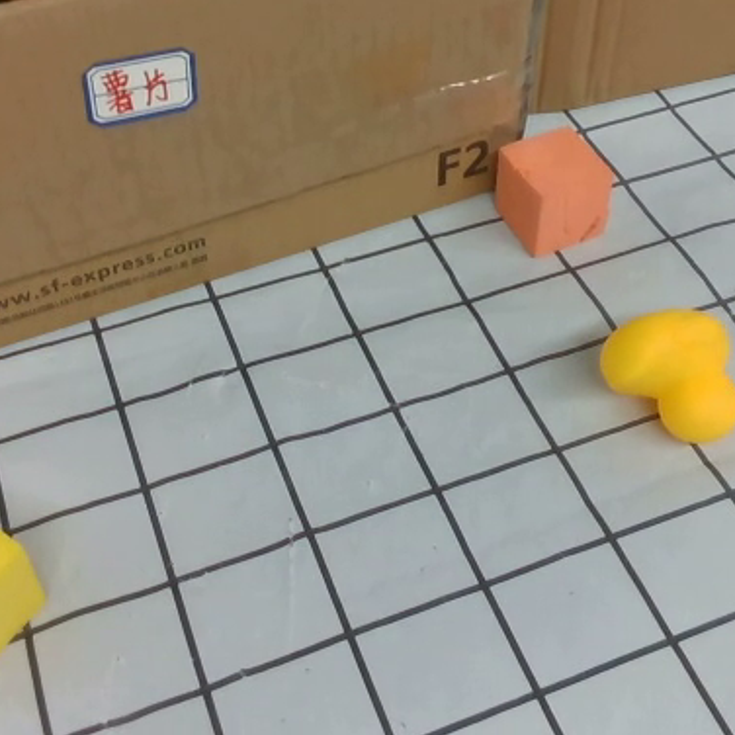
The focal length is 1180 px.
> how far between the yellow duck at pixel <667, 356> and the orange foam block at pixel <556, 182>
approximately 10.2 cm
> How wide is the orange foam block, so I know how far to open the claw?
approximately 5.2 cm
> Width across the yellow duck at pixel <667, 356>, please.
approximately 4.1 cm
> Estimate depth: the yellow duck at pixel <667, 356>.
approximately 42.5 cm
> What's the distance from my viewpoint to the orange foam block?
approximately 49.4 cm
